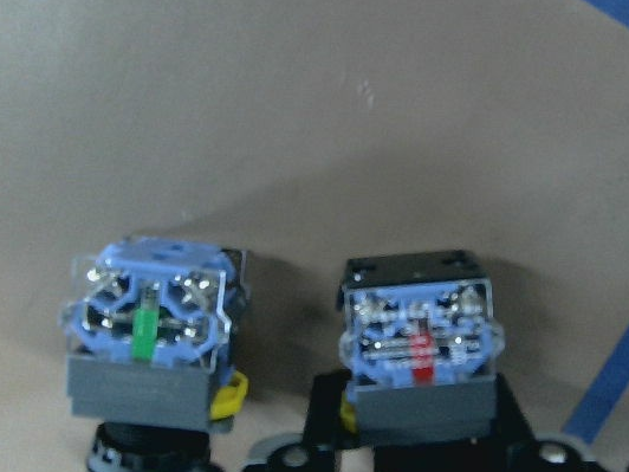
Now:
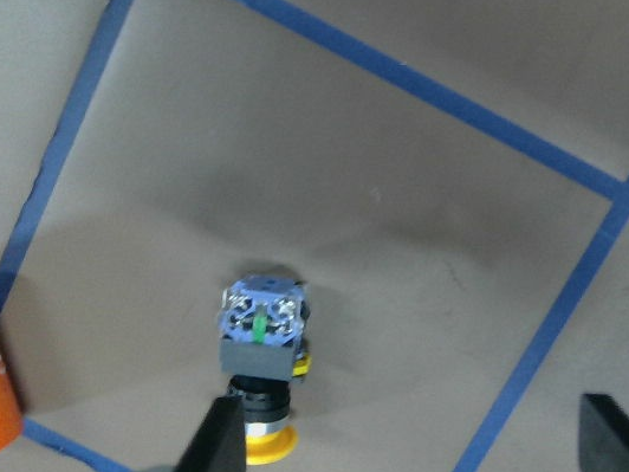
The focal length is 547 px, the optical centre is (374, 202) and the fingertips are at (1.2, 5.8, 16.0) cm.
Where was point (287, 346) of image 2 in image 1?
[200, 365]
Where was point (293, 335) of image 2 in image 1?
[212, 344]
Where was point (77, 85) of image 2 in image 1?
out of view
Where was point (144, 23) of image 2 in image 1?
out of view
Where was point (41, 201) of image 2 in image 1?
out of view
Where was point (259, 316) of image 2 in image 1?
[145, 309]
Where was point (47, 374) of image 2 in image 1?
out of view
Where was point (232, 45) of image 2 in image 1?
out of view
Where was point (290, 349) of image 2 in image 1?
[204, 372]
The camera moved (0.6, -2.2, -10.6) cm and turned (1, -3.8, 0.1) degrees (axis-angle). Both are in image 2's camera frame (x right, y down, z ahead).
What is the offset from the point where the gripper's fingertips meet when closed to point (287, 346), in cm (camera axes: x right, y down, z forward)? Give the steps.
In image 1: (200, 365)
Lens distortion: small
With the camera's turn undone = (200, 365) rotated by (-1, 3.8, -0.1) degrees = (239, 373)
Shift in x = 239 - 287 = -48 px
Pixels from centre = 239 - 374 = -135 px
Depth = (focal length * move right - pixels from centre * move ahead) / shift = (547 * 0.6 - (-135) * (-10.6)) / (-48) = (328.2 - 1431) / (-48) = -1102.8 / (-48) = 23.0 cm
Right of the camera = (x - centre x) * depth / focal length = (287 - 374) * 23.0 / 547 = -3.7 cm
Down from the camera = (y - centre y) * depth / focal length = (346 - 202) * 23.0 / 547 = 6.1 cm
Offset = (right, down, depth) - fingertips = (-3.7, 6.1, 23.0) - (1.2, 5.8, 16.0) = (-4.9, 0.3, 7.0) cm
Is that point where the fingertips would close? no
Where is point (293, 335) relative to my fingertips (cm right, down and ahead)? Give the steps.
In image 1: (212, 344)
Lens distortion: small
With the camera's turn undone = (212, 344) rotated by (-1, 3.8, -0.1) degrees = (250, 352)
Shift in x = 250 - 293 = -43 px
Pixels from centre = 250 - 374 = -124 px
Depth = (focal length * move right - pixels from centre * move ahead) / shift = (547 * 0.6 - (-124) * (-10.6)) / (-43) = (328.2 - 1314.4) / (-43) = -986.2 / (-43) = 22.9 cm
Right of the camera = (x - centre x) * depth / focal length = (293 - 374) * 22.9 / 547 = -3.4 cm
Down from the camera = (y - centre y) * depth / focal length = (335 - 202) * 22.9 / 547 = 5.6 cm
Offset = (right, down, depth) - fingertips = (-3.4, 5.6, 22.9) - (1.2, 5.8, 16.0) = (-4.6, -0.2, 6.9) cm
Is that point where the fingertips would close? no
